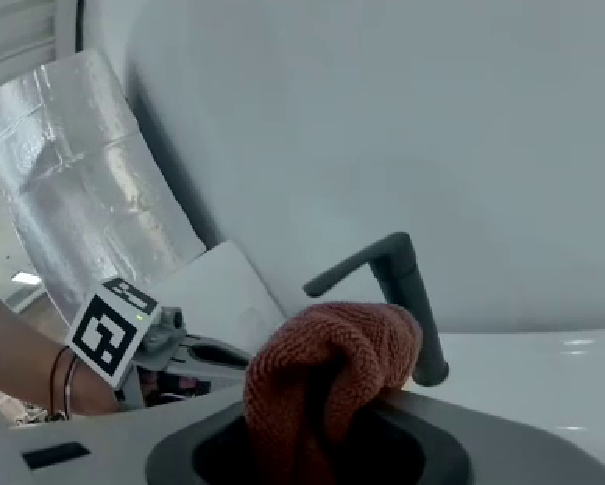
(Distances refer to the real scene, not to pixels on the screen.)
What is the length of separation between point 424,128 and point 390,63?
7.9 cm

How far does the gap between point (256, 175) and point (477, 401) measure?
455 millimetres

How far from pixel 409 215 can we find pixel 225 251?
1.319ft

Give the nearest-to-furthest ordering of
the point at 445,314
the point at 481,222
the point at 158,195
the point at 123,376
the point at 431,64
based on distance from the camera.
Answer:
the point at 123,376 → the point at 431,64 → the point at 481,222 → the point at 445,314 → the point at 158,195

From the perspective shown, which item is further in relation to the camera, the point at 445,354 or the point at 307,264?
the point at 307,264

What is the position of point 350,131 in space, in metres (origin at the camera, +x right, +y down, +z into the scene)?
(0.058, -0.138, 0.279)

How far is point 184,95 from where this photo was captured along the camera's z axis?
44.1 cm

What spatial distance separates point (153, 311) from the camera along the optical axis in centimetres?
19.6

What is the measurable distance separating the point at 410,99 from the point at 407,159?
6.6 cm

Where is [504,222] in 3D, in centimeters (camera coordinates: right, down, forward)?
(21.3, -2.6, 20.4)

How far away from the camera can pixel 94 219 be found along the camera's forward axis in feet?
1.386

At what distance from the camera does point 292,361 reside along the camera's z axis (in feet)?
0.221

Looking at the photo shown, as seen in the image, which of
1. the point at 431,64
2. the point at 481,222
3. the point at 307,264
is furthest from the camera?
the point at 307,264

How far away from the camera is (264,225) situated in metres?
0.459

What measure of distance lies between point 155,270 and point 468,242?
582 millimetres

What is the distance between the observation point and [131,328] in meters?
0.156

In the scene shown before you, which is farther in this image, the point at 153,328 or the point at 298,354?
the point at 153,328

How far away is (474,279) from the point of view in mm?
248

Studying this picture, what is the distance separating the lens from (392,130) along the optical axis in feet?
0.812

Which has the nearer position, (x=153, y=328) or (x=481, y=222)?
(x=153, y=328)

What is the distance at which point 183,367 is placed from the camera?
0.582 ft

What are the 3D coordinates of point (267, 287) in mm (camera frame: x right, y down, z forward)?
(-83, 106, 546)

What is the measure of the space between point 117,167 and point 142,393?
52.1cm
